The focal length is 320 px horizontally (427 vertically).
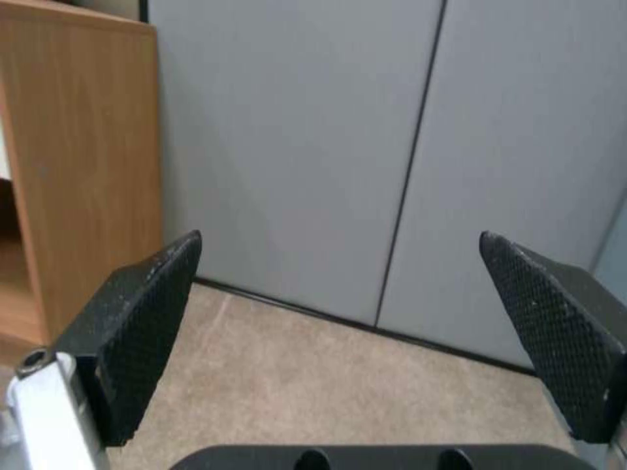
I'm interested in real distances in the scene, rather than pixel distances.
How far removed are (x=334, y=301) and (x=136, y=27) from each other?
1.958 feet

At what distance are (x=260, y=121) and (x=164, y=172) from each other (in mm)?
260

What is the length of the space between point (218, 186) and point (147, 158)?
15.3 centimetres

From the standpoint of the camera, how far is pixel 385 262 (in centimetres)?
73.8

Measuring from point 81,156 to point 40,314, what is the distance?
19.7 centimetres

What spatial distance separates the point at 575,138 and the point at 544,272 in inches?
27.13

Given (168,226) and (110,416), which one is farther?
(168,226)

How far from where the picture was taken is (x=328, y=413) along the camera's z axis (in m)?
0.59

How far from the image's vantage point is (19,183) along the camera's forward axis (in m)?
0.42

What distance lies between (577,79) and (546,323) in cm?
67.9

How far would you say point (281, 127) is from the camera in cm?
67.5

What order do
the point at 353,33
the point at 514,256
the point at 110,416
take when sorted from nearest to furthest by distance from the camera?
the point at 110,416, the point at 514,256, the point at 353,33

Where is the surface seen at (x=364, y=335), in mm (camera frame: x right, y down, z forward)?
(128, 187, 782)

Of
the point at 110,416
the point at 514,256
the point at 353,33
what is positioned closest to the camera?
the point at 110,416

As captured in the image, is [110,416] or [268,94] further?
[268,94]

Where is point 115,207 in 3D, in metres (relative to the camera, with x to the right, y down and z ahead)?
(-0.380, -0.040, 0.614)

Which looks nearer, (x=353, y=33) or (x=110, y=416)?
(x=110, y=416)

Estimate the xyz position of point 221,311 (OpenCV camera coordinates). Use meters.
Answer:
(-0.213, 0.135, 0.750)

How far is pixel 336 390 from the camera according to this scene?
63.7 cm

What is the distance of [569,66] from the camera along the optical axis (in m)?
0.57

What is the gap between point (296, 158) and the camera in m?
0.69

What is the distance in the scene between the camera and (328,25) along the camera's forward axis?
0.60 metres

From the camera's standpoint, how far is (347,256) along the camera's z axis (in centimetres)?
74.7
